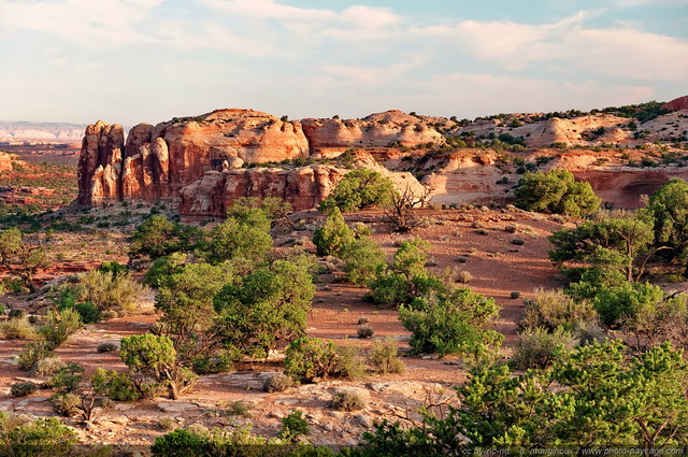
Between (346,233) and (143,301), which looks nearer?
(143,301)

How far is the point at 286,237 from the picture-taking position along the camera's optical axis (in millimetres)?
34625

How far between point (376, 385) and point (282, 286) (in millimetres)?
4826

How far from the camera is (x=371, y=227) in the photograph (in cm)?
3350

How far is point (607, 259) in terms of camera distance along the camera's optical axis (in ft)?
66.9

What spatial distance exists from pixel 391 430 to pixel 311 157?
2108 inches

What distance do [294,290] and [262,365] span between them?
2.54m

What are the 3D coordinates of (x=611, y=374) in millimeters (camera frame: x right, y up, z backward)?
(3455, -1891, -6773)

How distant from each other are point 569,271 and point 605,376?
59.2ft

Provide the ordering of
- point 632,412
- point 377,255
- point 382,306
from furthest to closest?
point 377,255 > point 382,306 > point 632,412

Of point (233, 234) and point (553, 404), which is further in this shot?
point (233, 234)

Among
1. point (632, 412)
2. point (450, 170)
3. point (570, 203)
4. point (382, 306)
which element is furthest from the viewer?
point (450, 170)

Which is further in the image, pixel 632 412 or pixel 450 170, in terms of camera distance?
pixel 450 170

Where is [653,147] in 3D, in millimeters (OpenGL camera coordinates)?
(32883, 8578, -55719)

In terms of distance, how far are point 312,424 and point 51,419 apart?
4193 mm

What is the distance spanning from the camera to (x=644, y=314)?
524 inches

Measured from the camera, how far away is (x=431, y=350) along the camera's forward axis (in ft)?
47.4

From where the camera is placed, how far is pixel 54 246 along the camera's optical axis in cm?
4875

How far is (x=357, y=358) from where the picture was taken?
12.4m

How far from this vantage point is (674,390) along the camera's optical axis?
6.95m

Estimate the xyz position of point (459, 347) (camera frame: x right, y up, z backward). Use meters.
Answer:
(2.98, -3.07, -13.48)

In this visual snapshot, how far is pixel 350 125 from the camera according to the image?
2586 inches

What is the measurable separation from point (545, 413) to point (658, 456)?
1.38 m
